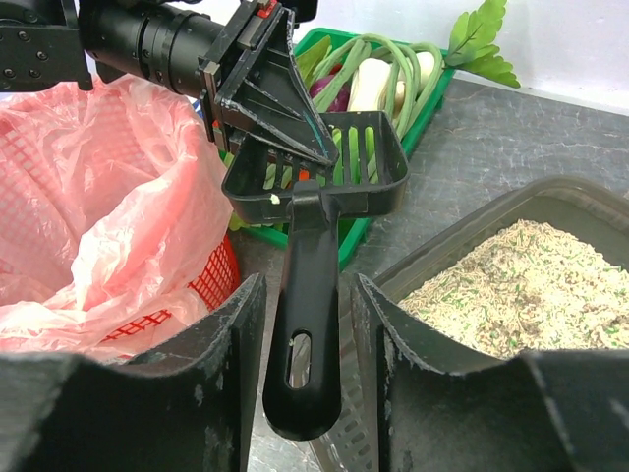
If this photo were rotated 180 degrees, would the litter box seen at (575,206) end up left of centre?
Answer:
yes
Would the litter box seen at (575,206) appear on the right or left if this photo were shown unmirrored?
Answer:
right
